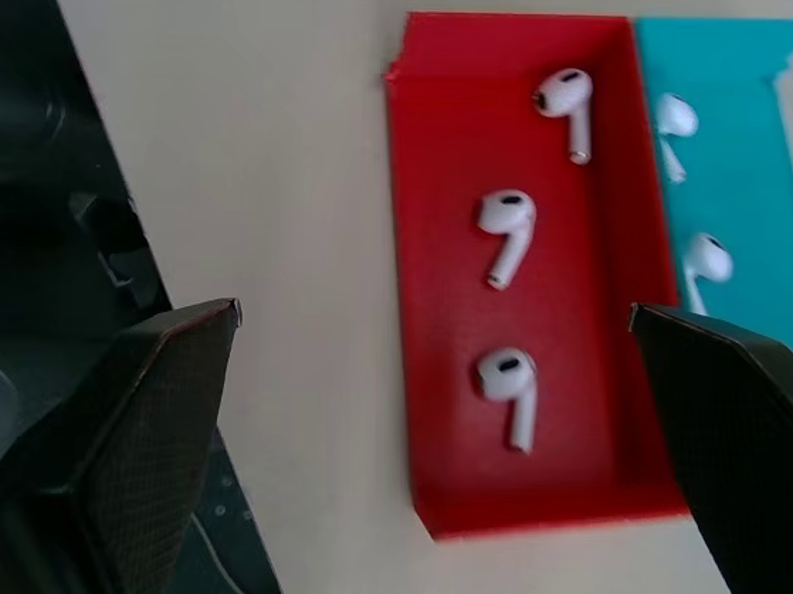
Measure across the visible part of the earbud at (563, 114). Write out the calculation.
Physical size ≈ 2.1 cm
Opposite edges: (544, 114), (589, 116)
Size in the image = √((589 − 544)² + (116 − 114)²) = 45 px
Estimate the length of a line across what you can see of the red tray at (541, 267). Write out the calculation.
Physical size ≈ 10.4 cm
Opposite edges: (399, 276), (670, 260)
Size in the image = √((670 − 399)² + (276 − 260)²) = 271 px
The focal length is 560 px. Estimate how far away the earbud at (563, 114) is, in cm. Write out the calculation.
Distance from the camera = focal length × physical size / size in the image = 560 × 2.1 / 45 = 26.1 cm
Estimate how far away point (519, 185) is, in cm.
24.2
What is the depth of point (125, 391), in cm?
6.3
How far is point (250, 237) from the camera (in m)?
0.223
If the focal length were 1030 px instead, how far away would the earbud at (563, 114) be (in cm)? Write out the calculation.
Distance from the camera = focal length × physical size / size in the image = 1030 × 2.1 / 45 = 48.1 cm
